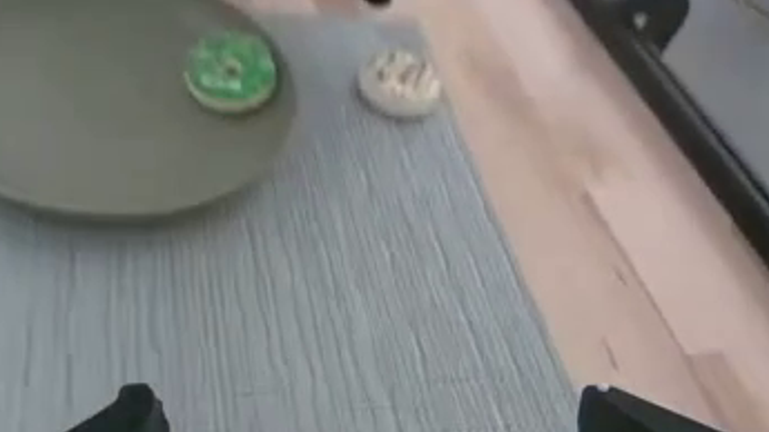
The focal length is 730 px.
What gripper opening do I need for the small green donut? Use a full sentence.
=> A grasp on the small green donut requires a jaw opening of about 4.9cm.
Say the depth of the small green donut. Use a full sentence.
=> The small green donut has a depth from the camera of 38.7cm.
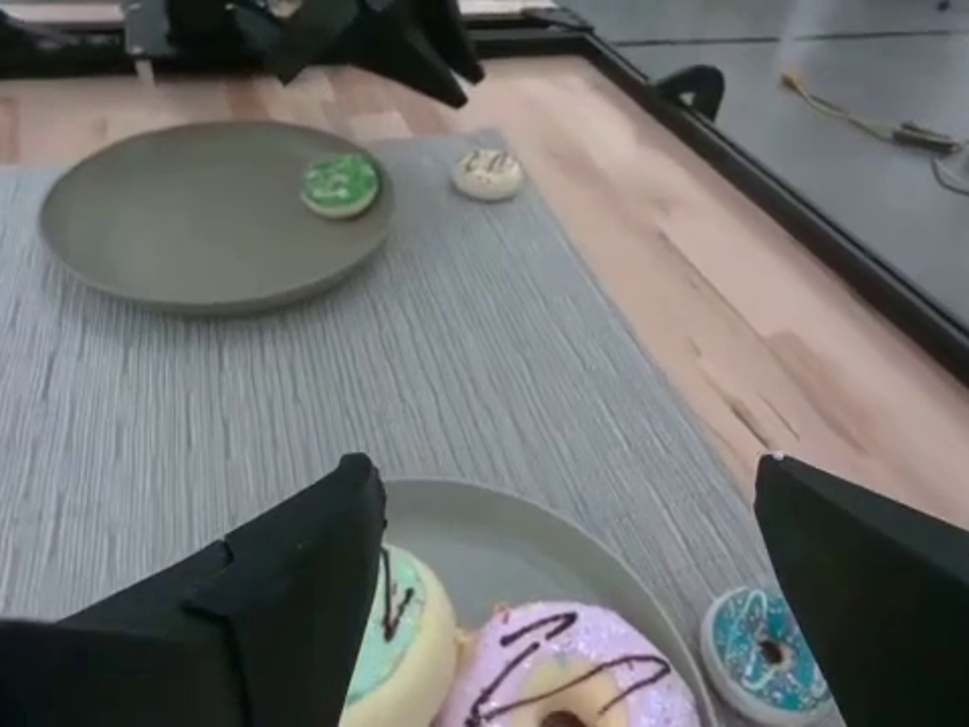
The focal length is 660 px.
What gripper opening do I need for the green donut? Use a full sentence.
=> A grasp on the green donut requires a jaw opening of about 4.9cm.
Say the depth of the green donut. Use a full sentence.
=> The green donut has a depth from the camera of 41.1cm.
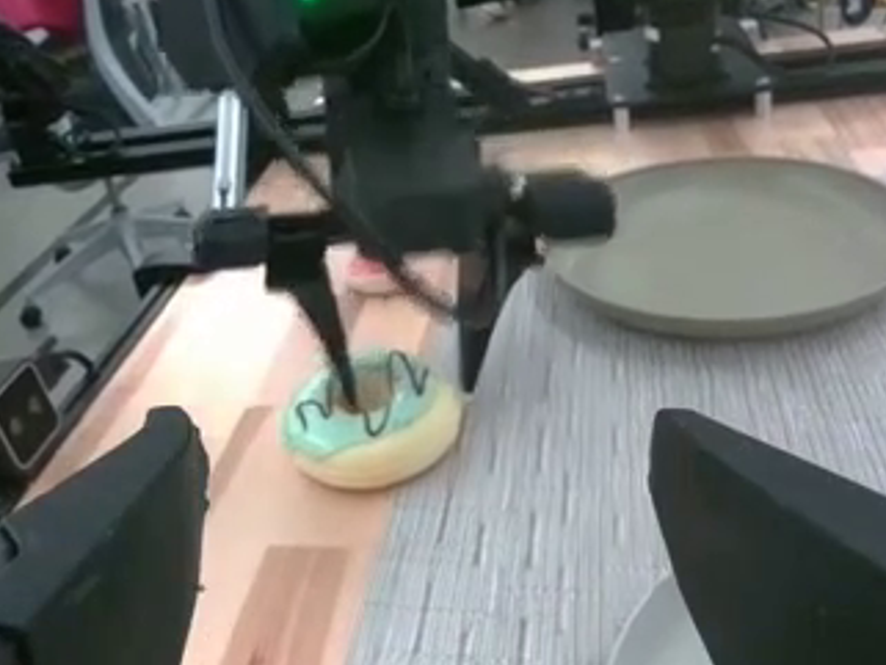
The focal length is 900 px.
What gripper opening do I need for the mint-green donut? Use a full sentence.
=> A grasp on the mint-green donut requires a jaw opening of about 7.4cm.
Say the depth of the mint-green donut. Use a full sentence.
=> The mint-green donut has a depth from the camera of 39.8cm.
